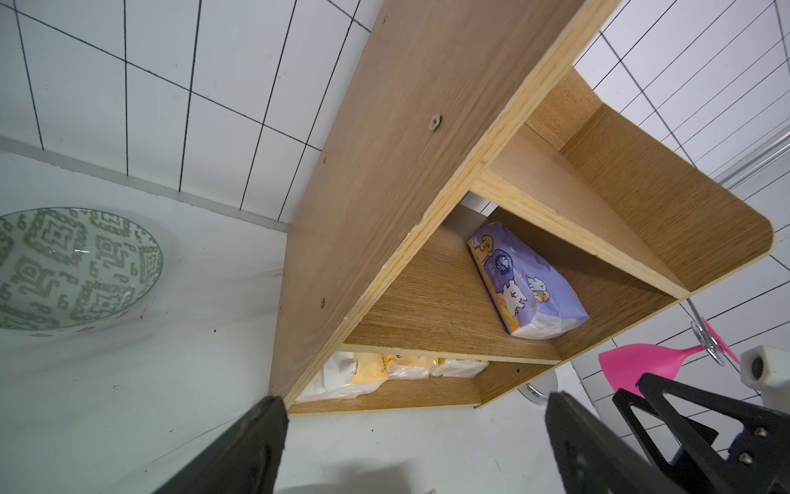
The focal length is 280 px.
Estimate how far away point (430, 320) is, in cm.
26.6
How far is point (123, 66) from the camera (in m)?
0.30
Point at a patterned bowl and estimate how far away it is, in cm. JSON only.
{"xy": [80, 259], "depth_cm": 26.7}
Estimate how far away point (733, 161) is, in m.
0.58
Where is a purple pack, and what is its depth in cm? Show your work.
Position in the image: (536, 299)
Edge pixels: (492, 298), (550, 265)
Span in pixels = √((550 - 492)² + (298 - 265)²) = 67 px
Physical span ≈ 8.1 cm
Depth = focal length × physical span / span in pixels = 280 × 8.1 / 67 = 33.9 cm
